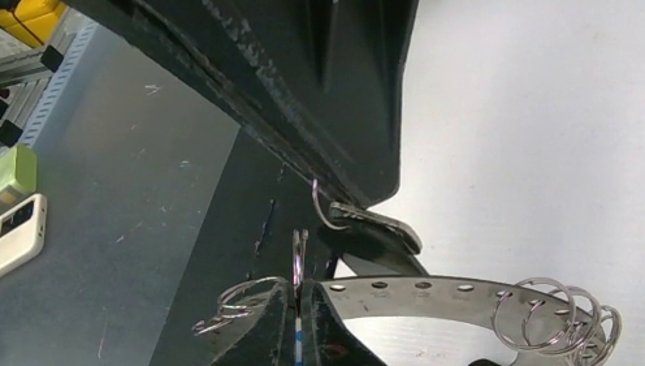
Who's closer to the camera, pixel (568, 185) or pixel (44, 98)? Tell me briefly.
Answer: Pixel (568, 185), by the look of it.
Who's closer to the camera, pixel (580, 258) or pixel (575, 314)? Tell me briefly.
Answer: Pixel (575, 314), by the look of it.
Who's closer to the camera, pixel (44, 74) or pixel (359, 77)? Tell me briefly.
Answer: Pixel (359, 77), by the look of it.
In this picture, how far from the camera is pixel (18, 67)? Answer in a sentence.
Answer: Pixel (18, 67) sits about 31.0 inches away.
